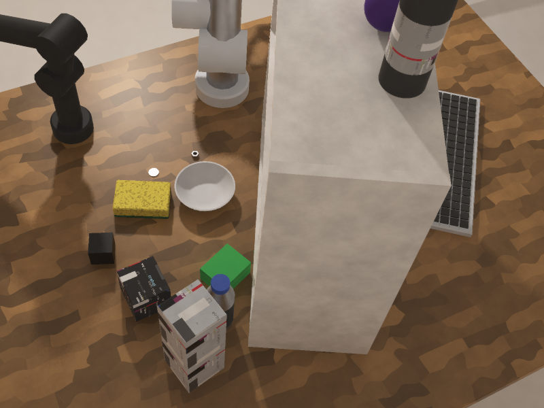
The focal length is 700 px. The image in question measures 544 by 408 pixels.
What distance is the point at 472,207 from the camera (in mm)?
1367

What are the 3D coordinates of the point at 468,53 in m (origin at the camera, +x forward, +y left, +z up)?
(1.628, -0.457, 0.350)

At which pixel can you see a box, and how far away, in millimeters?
(143, 287), 1163 millimeters

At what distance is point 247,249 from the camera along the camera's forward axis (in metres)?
1.29

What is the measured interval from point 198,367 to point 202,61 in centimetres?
61.6

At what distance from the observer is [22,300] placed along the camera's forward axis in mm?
1205

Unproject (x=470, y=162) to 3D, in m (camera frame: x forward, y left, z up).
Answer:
(1.426, -0.403, 0.085)

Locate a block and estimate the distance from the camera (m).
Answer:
[101,248], 1.226 m

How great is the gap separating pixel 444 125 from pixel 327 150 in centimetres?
75.2

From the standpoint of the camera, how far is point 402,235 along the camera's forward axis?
873 millimetres

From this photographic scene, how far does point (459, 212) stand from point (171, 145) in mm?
584

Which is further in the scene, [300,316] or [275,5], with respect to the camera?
[275,5]

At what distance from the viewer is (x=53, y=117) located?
138.7 cm

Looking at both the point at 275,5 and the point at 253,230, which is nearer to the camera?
the point at 275,5

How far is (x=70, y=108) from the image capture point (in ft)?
4.38

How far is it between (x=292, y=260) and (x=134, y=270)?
35.7 centimetres

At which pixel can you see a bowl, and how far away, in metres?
(205, 185), 1.361 metres

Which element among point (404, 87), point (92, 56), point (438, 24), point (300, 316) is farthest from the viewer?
point (92, 56)

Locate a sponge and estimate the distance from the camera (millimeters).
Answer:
[142,199], 1302 millimeters

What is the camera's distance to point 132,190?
1.31 metres

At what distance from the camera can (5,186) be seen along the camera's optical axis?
4.365ft
